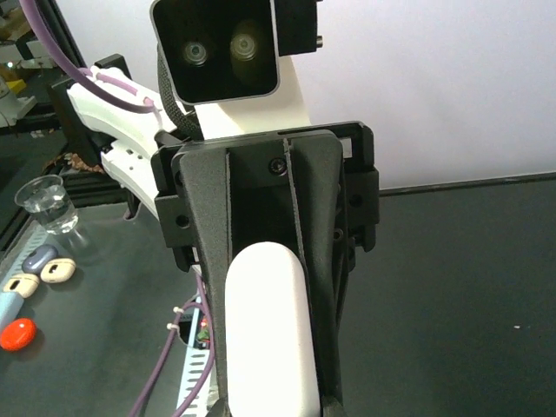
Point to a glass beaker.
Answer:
(49, 201)

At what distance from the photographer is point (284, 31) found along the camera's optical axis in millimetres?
140

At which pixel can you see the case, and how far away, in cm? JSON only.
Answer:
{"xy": [269, 335], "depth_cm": 10.2}

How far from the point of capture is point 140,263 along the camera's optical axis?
25.57 inches

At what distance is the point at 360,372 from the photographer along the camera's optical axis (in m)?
0.470

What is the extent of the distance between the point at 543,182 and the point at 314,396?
0.746 metres

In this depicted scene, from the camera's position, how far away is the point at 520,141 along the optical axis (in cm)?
70.9

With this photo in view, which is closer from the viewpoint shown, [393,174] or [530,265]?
[530,265]

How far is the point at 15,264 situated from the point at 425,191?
2.546 ft

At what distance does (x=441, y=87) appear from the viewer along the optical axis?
25.15 inches

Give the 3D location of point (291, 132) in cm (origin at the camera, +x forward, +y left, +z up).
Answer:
(16.8, -0.6, 3.4)

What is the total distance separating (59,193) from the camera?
2.350 ft

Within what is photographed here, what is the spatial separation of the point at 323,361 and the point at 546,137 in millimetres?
782

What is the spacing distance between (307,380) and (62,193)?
2.501ft

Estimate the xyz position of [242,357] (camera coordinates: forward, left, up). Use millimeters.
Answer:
(101, 9, -40)

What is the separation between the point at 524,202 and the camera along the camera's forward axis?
2.115 feet

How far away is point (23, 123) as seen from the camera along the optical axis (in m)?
1.134

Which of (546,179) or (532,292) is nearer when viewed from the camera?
(532,292)

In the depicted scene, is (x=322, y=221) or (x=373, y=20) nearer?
(x=322, y=221)
